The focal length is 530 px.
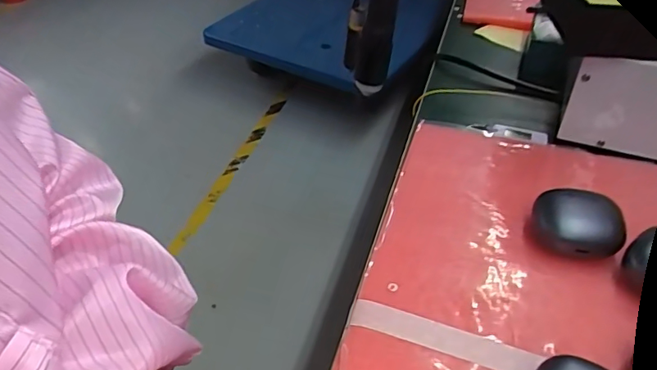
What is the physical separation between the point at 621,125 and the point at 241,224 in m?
1.157

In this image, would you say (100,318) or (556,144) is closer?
(100,318)

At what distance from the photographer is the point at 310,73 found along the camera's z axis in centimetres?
179.6

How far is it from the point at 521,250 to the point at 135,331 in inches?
10.07

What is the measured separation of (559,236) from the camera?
351mm

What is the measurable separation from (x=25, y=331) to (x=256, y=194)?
1446 mm

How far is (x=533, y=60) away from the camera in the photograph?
1.848 feet

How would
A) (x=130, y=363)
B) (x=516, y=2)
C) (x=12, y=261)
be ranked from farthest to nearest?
(x=516, y=2) > (x=130, y=363) > (x=12, y=261)

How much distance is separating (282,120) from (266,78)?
22.6cm

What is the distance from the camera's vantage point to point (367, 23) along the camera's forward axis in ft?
1.754

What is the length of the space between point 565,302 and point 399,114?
1382 mm

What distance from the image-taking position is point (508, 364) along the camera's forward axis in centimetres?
29.9

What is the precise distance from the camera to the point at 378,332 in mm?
316

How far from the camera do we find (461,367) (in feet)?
0.978

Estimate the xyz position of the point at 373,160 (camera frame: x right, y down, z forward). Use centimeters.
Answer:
(13.2, -7.4, 157.1)

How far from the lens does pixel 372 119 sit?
1.813 metres

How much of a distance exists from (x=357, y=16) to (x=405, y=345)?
36.2cm

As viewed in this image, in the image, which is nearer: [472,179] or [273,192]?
[472,179]

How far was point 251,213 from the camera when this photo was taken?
1.500 meters

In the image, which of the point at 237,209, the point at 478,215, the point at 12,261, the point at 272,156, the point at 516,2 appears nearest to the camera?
the point at 12,261

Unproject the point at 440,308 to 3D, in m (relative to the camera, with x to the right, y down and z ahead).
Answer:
(0.068, 0.075, 0.326)

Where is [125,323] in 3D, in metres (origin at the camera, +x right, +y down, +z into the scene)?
(-0.086, 0.059, 0.225)

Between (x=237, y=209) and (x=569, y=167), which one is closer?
(x=569, y=167)
